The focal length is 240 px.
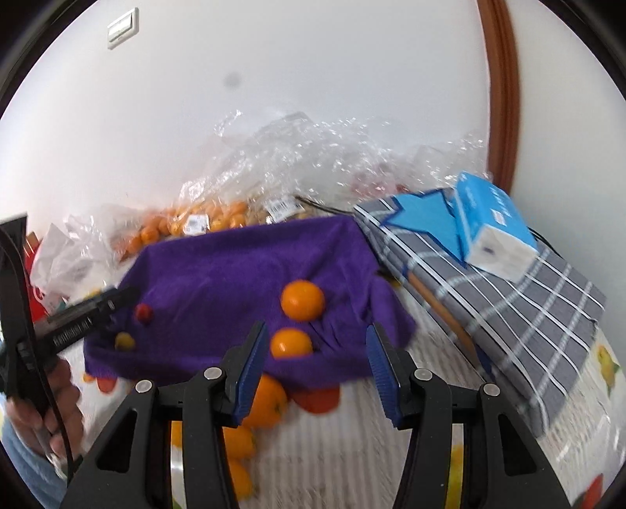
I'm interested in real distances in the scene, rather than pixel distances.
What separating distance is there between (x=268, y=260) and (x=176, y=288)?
13.4 centimetres

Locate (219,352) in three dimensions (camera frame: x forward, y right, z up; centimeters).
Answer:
(20.6, -9.4, -8.2)

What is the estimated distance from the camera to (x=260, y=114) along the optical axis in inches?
14.74

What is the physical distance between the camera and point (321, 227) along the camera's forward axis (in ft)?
1.034

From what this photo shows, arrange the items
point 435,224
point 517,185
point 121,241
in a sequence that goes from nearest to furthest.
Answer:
1. point 435,224
2. point 121,241
3. point 517,185

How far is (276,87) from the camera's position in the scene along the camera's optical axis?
346 millimetres

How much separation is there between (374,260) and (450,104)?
418 millimetres

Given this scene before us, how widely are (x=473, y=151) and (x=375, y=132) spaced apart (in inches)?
9.32

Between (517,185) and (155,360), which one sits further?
(517,185)

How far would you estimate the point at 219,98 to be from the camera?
34.3 cm

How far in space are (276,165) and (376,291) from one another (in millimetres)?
297

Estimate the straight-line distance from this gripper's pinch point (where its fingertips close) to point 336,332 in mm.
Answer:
85

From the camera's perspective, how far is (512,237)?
18.9 cm

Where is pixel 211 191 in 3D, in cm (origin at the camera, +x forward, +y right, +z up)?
(40.1, -19.7, 13.9)

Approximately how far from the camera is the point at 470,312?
0.166 meters

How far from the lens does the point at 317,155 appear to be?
1.290 ft

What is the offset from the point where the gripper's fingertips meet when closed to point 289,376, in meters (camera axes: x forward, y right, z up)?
(0.036, -0.022, -0.045)

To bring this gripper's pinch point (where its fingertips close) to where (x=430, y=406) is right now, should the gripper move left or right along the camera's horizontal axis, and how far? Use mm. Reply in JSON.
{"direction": "right", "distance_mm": 34}

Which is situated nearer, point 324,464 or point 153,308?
point 324,464

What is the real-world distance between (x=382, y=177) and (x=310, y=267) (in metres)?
0.220

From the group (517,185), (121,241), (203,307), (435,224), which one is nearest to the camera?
(203,307)

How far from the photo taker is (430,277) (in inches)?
8.01

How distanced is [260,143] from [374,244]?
0.926 ft

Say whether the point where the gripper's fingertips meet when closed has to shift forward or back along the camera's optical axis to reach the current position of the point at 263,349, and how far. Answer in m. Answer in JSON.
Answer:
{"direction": "back", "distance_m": 0.030}

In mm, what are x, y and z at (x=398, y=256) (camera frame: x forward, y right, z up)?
(241, 84, 10)

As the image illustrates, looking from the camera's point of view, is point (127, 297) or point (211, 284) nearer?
point (127, 297)

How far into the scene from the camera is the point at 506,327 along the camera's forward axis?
0.155m
